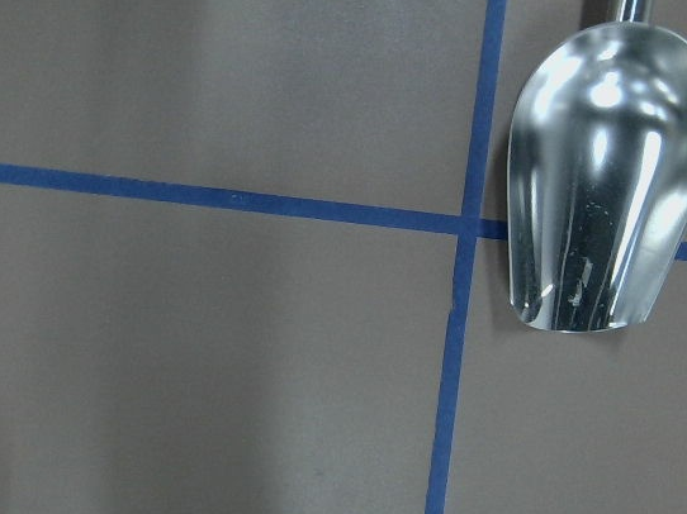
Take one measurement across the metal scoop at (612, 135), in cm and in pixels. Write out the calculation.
True size ~ 14.6 cm
Edges: (541, 328), (654, 25)
Size in the image = sqrt((654 - 541)**2 + (328 - 25)**2) = 323 px
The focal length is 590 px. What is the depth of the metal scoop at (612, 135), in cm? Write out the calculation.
Distance = focal length * true size / size in the image = 590 * 14.6 / 323 = 26.7 cm
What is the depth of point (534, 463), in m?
0.31
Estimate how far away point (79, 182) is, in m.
0.30
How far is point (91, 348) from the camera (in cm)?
30.3
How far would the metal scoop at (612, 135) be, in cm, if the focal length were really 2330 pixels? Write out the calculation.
Distance = focal length * true size / size in the image = 2330 * 14.6 / 323 = 105.3 cm
